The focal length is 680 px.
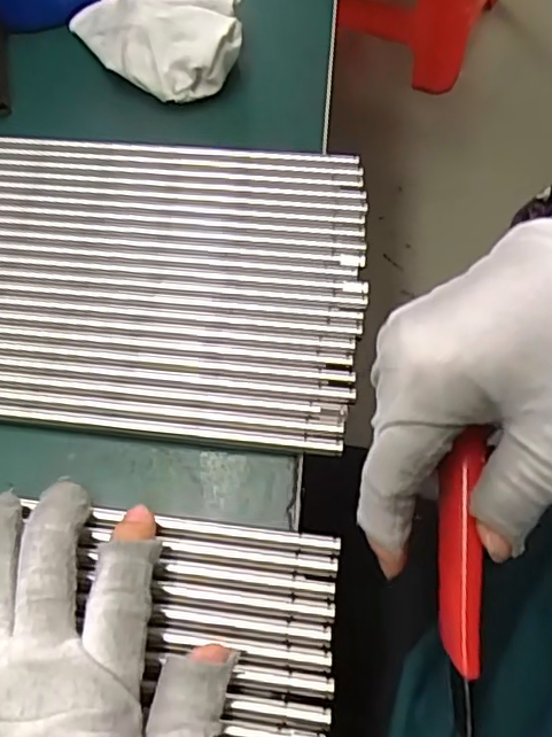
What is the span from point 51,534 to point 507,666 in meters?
0.171

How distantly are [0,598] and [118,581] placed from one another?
4.4cm

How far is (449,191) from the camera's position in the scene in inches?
53.82

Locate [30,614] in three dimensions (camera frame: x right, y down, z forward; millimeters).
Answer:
(-81, 81, 223)

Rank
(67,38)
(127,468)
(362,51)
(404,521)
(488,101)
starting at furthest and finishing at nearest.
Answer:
(488,101), (362,51), (67,38), (127,468), (404,521)

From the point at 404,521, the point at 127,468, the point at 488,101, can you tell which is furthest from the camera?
the point at 488,101

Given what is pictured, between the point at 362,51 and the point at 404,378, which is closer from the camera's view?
the point at 404,378

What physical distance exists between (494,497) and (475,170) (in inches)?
51.84

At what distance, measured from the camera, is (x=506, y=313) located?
23.0cm

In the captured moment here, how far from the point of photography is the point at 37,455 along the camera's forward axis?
288mm

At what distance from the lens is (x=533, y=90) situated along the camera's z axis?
1.494m

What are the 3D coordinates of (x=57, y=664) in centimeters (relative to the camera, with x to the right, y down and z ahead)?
(-6.9, 9.3, 21.4)

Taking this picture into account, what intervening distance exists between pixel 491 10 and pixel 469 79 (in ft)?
0.520

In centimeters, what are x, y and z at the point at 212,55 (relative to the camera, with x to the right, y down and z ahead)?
(-3.4, -17.0, 35.7)

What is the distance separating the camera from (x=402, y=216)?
1280 millimetres

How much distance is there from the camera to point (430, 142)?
1.398 metres

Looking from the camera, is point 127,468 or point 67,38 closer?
point 127,468

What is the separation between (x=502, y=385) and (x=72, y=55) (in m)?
0.331

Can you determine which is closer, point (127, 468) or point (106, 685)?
point (106, 685)

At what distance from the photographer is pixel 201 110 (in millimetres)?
376

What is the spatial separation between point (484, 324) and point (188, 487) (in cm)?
13.4

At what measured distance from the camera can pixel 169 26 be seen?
1.167 ft

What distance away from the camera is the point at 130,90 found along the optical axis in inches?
14.84
